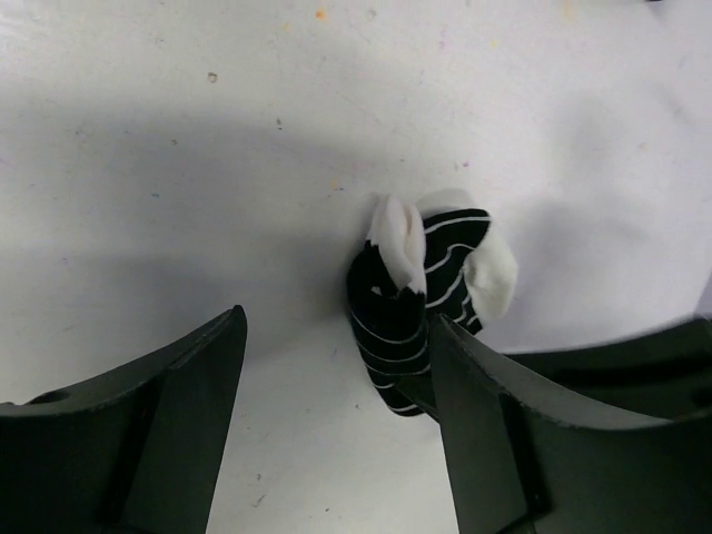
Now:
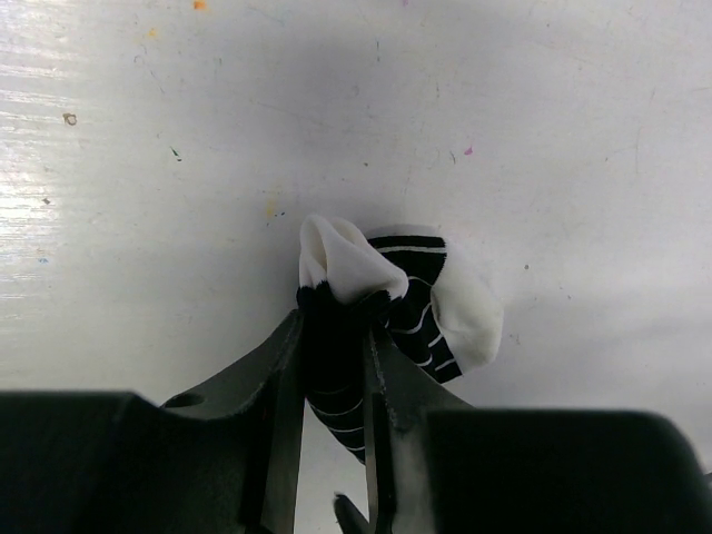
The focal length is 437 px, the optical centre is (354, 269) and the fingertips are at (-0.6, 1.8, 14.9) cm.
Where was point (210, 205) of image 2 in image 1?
[293, 171]
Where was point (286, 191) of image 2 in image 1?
[347, 171]
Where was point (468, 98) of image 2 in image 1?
[470, 124]
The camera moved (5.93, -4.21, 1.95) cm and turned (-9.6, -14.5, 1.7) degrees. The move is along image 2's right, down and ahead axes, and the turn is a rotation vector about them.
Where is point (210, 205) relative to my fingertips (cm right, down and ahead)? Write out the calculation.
In image 1: (293, 171)
Lens distortion: small
With the camera's turn undone = (293, 171) rotated by (9.6, 14.5, -1.7) degrees = (400, 91)
Disparity in x = 400 - 210 = 190 px
Pixels from centre = 400 - 354 = 46 px
Depth = (focal length * move right - pixels from centre * move ahead) / disparity = (437 * 5.93 - 46 * 1.95) / 190 = (2591.41 - 89.7) / 190 = 2501.71 / 190 = 13.2 cm
Right of the camera = (x - centre x) * depth / focal length = (210 - 354) * 13.2 / 437 = -4.3 cm
Down from the camera = (y - centre y) * depth / focal length = (205 - 269) * 13.2 / 437 = -1.9 cm
Offset = (right, down, depth) - fingertips = (-4.3, -1.9, 13.2) - (-0.6, 1.8, 14.9) = (-3.7, -3.7, -1.7) cm
Between the fingers? no
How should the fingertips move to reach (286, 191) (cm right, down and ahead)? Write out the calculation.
In image 1: (347, 171)
Lens distortion: small
With the camera's turn undone = (347, 171) rotated by (9.6, 14.5, -1.7) degrees = (458, 84)
Disparity in x = 458 - 286 = 172 px
Pixels from centre = 458 - 354 = 104 px
Depth = (focal length * move right - pixels from centre * move ahead) / disparity = (437 * 5.93 - 104 * 1.95) / 172 = (2591.41 - 202.8) / 172 = 2388.61 / 172 = 13.9 cm
Right of the camera = (x - centre x) * depth / focal length = (286 - 354) * 13.9 / 437 = -2.2 cm
Down from the camera = (y - centre y) * depth / focal length = (191 - 269) * 13.9 / 437 = -2.5 cm
Offset = (right, down, depth) - fingertips = (-2.2, -2.5, 13.9) - (-0.6, 1.8, 14.9) = (-1.6, -4.3, -1.0) cm
Between the fingers? no
